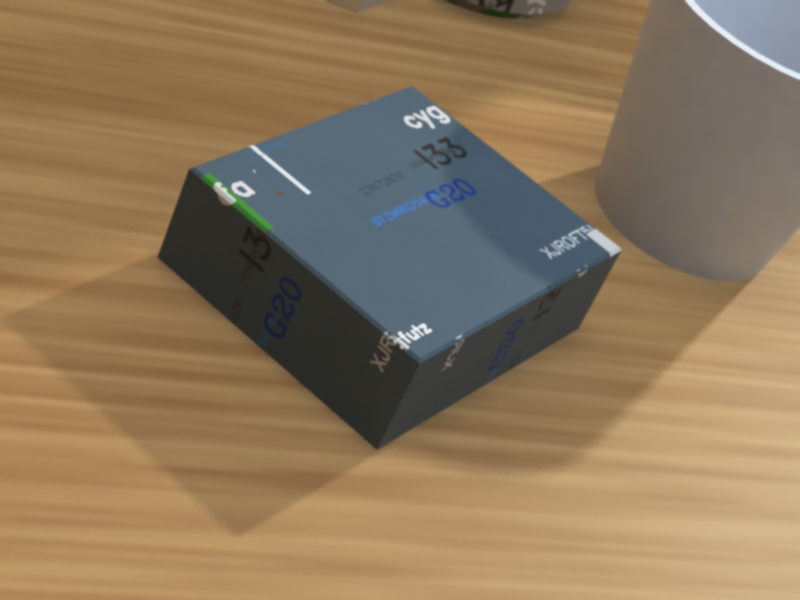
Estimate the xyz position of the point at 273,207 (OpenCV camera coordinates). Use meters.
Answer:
(-0.030, -0.022, 0.442)

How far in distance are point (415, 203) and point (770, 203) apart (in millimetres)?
115

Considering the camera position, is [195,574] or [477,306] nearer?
[195,574]

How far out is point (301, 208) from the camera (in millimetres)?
445

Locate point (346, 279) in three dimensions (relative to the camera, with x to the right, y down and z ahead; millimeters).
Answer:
(-12, -5, 430)

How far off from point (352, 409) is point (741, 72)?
146 mm

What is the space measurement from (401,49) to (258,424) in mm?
192

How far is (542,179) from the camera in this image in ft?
1.815

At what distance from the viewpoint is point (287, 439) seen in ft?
1.400

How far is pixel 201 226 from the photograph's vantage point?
0.446m

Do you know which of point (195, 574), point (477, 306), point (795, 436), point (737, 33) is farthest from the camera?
point (737, 33)

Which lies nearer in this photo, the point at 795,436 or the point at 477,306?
the point at 477,306

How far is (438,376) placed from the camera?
1.423 feet

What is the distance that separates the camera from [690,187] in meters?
0.522

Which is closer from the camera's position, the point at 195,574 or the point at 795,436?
the point at 195,574

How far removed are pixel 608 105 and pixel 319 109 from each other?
112 millimetres

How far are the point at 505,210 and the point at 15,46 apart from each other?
0.144m

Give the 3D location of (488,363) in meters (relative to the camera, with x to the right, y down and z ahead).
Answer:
(0.022, 0.016, 0.457)

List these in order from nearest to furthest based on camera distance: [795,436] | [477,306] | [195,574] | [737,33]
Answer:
[195,574] < [477,306] < [795,436] < [737,33]

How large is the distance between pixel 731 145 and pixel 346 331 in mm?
139

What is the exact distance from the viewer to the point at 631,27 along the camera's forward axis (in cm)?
65.2

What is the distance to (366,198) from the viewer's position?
0.458 m

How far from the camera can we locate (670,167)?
52.2 centimetres
